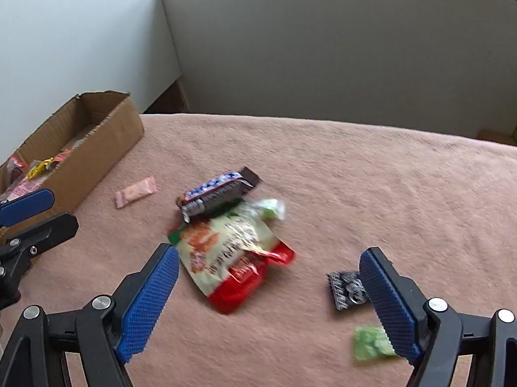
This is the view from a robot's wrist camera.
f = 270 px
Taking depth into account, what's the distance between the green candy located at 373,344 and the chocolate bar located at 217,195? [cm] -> roughly 16.5 cm
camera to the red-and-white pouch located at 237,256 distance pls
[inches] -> I'd say 7.3 in.
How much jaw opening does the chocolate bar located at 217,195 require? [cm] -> That'd be about 3.0 cm.
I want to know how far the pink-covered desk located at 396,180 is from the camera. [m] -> 0.233 m from the camera.
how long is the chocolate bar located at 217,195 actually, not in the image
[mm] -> It's 73 mm long.
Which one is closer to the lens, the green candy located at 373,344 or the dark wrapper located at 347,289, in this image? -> Looks like the green candy.
